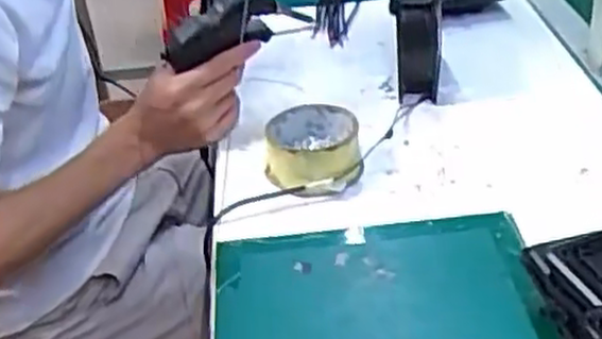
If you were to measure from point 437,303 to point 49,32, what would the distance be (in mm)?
442

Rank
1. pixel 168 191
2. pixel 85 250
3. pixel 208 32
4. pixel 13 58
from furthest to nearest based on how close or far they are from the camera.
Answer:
pixel 168 191 > pixel 85 250 > pixel 208 32 > pixel 13 58

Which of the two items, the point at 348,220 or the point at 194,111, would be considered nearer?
the point at 348,220

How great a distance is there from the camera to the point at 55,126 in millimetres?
865

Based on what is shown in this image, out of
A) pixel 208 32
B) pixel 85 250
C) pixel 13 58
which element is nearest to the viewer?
pixel 13 58

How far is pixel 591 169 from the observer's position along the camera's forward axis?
693 mm

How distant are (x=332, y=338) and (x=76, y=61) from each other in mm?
455

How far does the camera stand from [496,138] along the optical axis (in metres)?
0.745

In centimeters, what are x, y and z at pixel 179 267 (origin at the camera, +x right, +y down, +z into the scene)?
(-13.5, 10.9, 90.1)

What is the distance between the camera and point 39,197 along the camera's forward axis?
2.572 ft

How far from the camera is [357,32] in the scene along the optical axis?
38.76 inches

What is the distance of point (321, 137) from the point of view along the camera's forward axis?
0.777 meters

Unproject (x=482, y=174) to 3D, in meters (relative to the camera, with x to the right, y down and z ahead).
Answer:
(0.161, 0.005, 0.709)

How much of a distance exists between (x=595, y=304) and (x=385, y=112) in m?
0.409

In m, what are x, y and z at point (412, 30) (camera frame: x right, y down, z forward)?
(0.111, -0.138, 0.794)

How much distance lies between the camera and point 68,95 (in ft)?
2.839

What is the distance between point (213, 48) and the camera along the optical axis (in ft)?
2.515

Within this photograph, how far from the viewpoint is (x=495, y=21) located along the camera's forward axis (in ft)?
3.276

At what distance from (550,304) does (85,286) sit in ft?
1.792

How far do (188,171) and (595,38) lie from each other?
52.0 centimetres

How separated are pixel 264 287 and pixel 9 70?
0.284 meters

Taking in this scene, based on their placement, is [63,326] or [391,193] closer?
[391,193]
